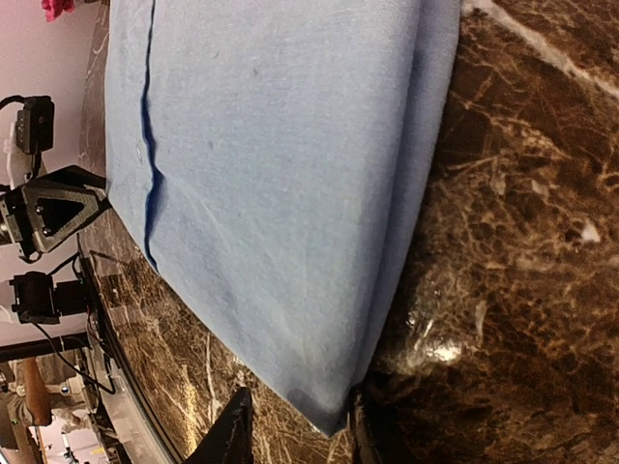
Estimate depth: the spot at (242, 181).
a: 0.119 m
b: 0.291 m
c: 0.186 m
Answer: a
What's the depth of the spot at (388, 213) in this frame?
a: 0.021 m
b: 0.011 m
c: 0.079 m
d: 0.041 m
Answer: c
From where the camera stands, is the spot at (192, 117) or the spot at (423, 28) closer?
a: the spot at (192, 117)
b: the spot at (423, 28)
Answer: b
